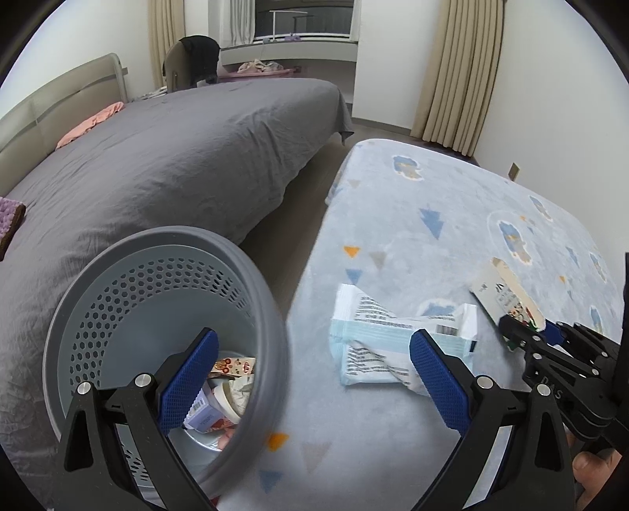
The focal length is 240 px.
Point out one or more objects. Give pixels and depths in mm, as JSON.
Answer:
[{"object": "bed", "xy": [177, 166], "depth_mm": 345}, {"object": "grey bin", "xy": [251, 283], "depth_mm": 173}, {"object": "crumpled wrapper", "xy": [377, 339], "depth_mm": 143}]

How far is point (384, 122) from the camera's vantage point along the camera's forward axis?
5.553 ft

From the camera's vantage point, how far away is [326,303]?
19.1 centimetres

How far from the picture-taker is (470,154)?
1.468m

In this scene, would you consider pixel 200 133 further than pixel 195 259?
Yes

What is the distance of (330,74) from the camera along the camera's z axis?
1.869 metres

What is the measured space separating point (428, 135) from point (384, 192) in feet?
5.593

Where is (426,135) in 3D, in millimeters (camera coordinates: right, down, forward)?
(857, -987, 1530)

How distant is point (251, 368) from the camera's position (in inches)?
13.80

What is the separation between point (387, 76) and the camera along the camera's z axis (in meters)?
1.387

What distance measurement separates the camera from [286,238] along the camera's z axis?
2.921 feet

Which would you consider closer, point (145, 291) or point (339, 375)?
point (339, 375)

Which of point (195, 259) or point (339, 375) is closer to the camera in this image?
point (339, 375)

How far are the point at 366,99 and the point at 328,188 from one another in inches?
44.48

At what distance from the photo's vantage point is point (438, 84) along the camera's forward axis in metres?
1.193

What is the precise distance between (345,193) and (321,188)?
2.879ft

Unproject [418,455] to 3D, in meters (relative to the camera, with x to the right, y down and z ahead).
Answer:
(0.069, 0.130, 0.112)
